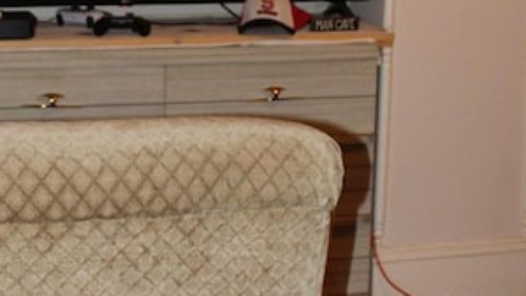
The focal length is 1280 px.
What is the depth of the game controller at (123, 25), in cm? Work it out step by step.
Endpoints: (86, 23), (151, 24)
Physical size ~ 17.9 cm
Apparent size = sqrt((151 - 86)**2 + (24 - 23)**2) = 65 px
Depth = focal length * physical size / apparent size = 1280 * 17.9 / 65 = 352.5 cm
